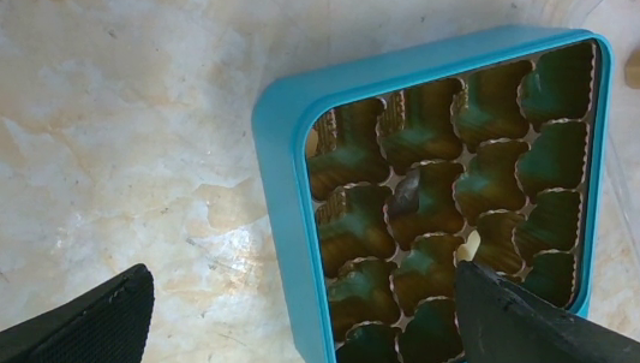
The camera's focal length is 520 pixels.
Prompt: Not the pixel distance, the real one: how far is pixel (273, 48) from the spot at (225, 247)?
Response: approximately 10.7 cm

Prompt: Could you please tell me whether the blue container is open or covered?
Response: Open, with no cover on

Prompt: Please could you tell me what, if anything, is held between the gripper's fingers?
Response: Nothing is held between them

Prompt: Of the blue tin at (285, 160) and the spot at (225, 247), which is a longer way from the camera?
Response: the spot at (225, 247)

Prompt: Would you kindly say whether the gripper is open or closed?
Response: The gripper is open, with its two fingers spread apart.

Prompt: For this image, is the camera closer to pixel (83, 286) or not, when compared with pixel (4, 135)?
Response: no

